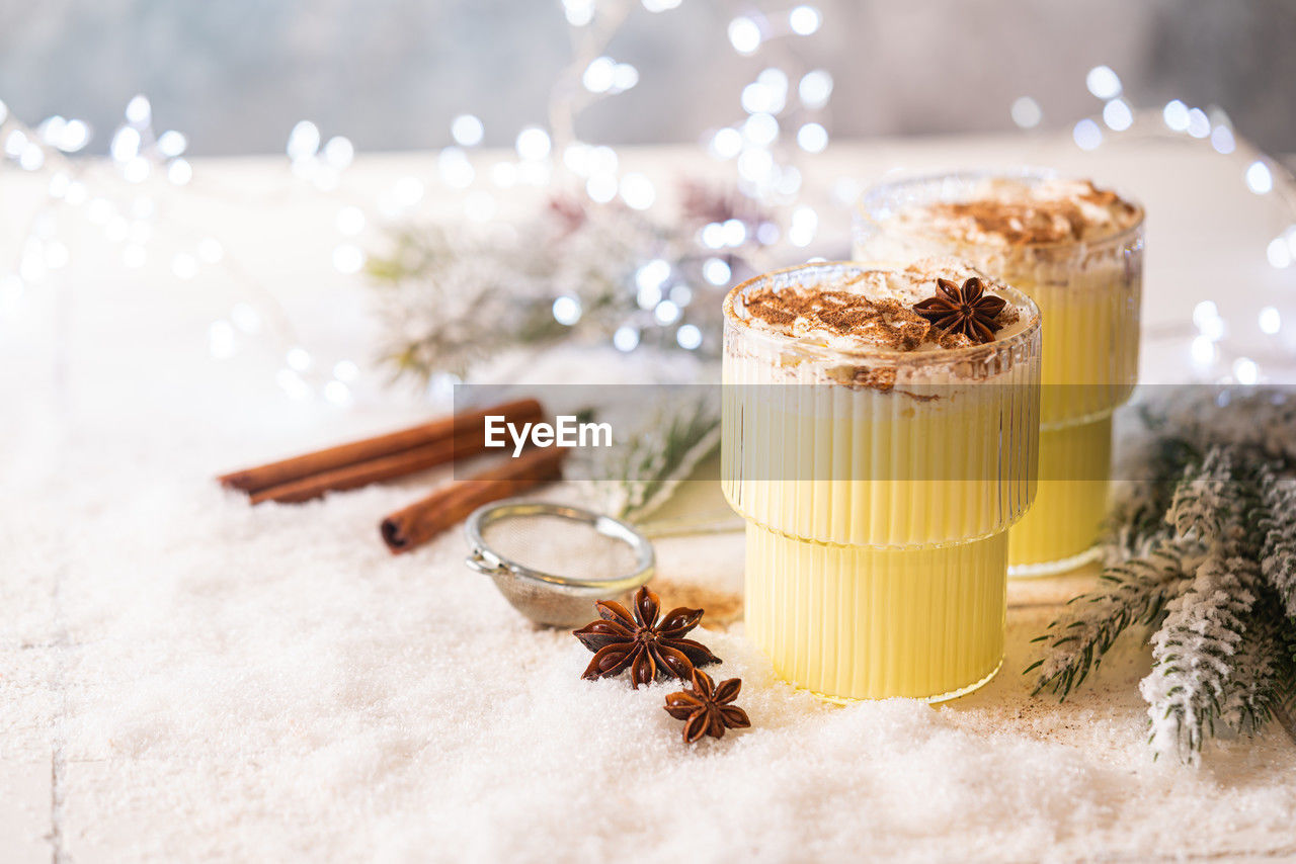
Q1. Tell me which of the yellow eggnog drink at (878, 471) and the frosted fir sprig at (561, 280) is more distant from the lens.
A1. frosted fir sprig

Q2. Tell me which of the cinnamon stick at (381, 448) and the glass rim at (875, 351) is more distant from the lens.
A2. cinnamon stick

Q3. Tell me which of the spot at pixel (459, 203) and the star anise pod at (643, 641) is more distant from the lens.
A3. spot at pixel (459, 203)

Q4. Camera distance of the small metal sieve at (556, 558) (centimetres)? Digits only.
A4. 53.0

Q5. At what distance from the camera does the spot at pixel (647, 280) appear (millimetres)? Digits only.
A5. 648

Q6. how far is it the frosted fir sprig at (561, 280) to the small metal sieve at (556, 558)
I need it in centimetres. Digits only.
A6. 16.9

